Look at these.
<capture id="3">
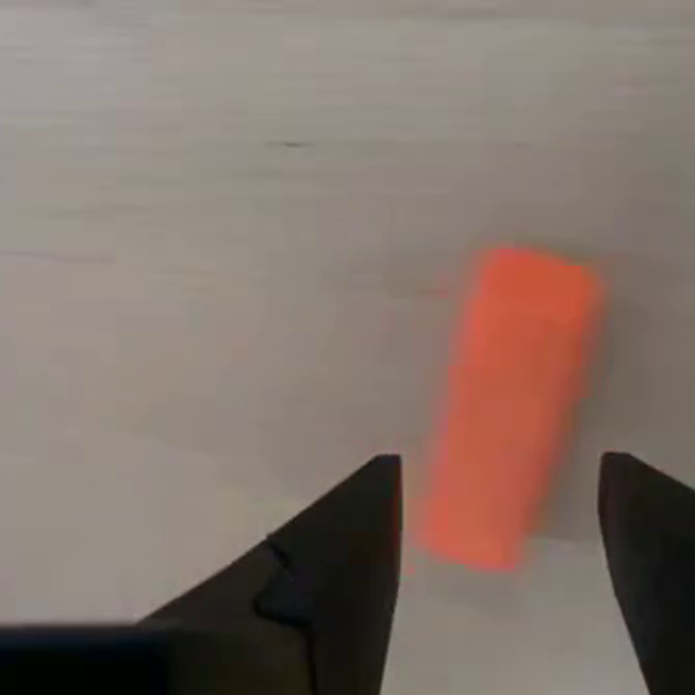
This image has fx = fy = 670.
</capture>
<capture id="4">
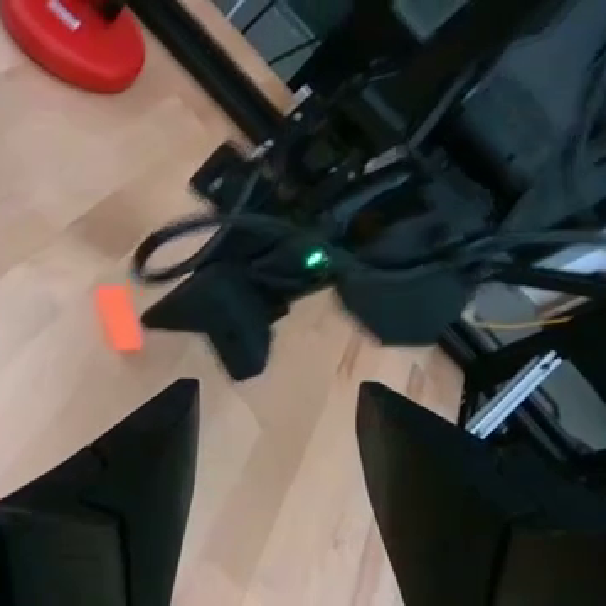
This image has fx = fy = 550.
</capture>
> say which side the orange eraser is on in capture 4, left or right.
Left
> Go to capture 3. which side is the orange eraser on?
Right
